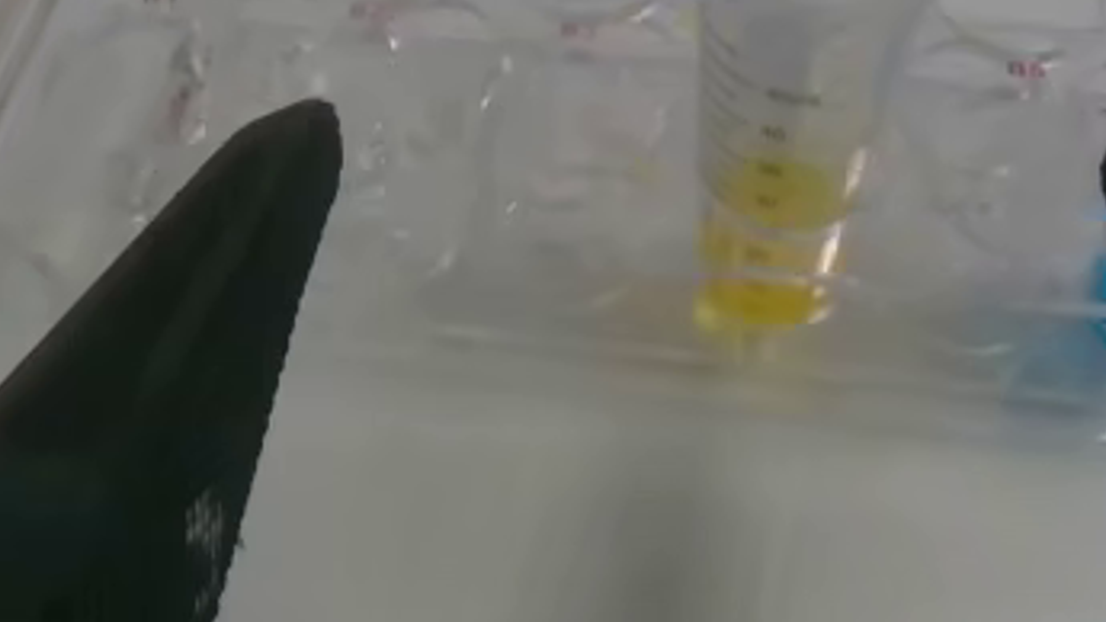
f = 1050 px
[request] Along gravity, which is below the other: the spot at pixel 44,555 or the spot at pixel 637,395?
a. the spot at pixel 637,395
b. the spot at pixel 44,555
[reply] a. the spot at pixel 637,395
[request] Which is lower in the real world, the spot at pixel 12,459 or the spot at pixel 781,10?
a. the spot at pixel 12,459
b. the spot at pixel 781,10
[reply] b. the spot at pixel 781,10
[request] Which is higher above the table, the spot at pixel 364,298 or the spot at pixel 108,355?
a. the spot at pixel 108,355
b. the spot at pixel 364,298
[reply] a. the spot at pixel 108,355
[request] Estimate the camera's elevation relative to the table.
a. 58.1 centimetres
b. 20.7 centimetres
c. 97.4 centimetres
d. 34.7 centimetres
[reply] b. 20.7 centimetres
